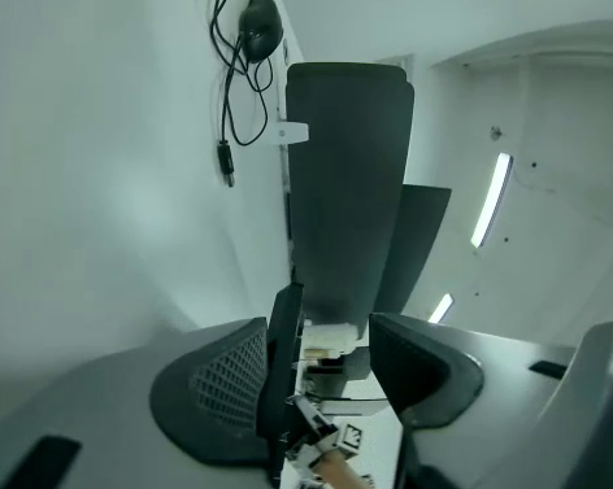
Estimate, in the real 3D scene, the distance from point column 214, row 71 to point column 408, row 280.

81.0 centimeters

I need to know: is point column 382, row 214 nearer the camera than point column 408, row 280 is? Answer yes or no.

Yes

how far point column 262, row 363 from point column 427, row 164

370.7 centimeters

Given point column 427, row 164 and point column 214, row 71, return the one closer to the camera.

Point column 214, row 71

